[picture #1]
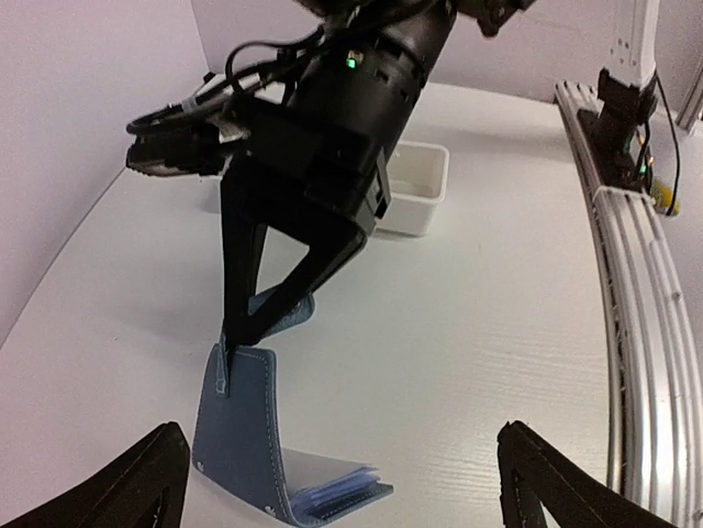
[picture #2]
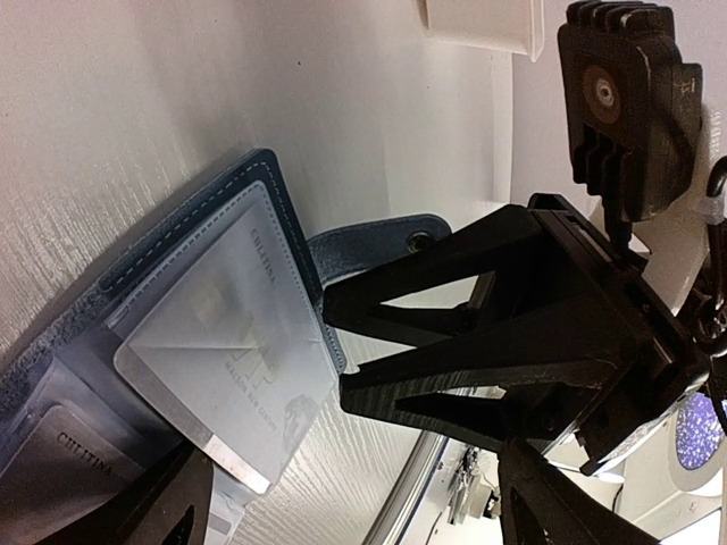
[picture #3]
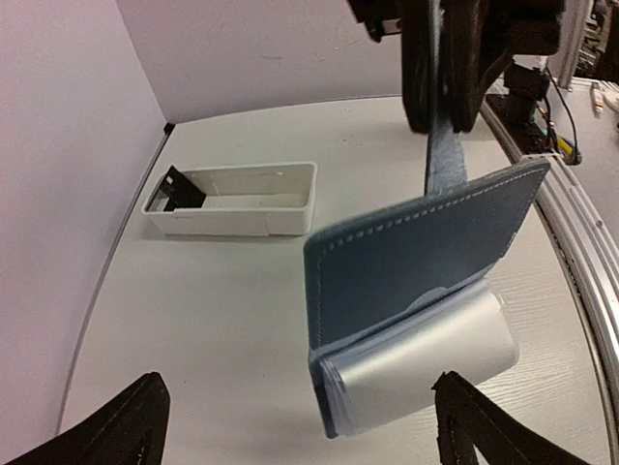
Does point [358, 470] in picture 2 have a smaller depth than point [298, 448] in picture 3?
yes

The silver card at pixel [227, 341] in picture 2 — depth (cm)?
9.6

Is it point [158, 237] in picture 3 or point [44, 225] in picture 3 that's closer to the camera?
point [44, 225] in picture 3

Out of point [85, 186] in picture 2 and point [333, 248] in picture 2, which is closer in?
point [85, 186] in picture 2

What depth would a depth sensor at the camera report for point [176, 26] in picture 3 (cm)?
59.6

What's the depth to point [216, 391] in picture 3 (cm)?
34.6

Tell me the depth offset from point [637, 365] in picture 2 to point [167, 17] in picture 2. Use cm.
-2.5

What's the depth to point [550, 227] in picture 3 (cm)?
40.5

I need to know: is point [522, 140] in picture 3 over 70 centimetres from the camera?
no

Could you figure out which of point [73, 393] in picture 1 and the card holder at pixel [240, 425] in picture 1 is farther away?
point [73, 393] in picture 1

